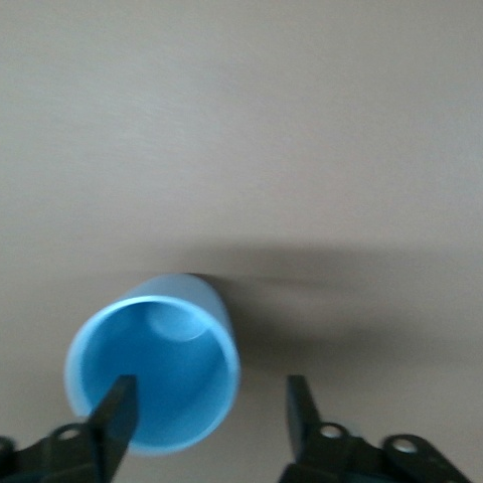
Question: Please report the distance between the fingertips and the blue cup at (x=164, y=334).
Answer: around 11.7 centimetres

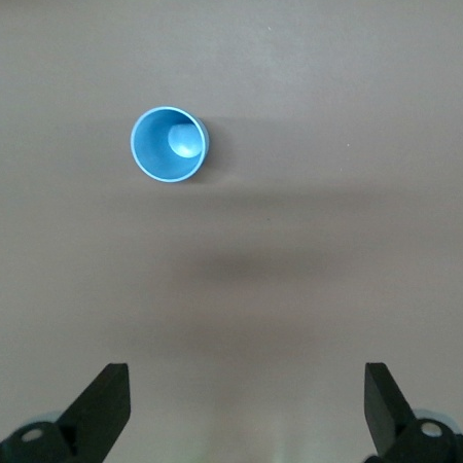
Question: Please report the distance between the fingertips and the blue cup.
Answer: around 41.0 centimetres

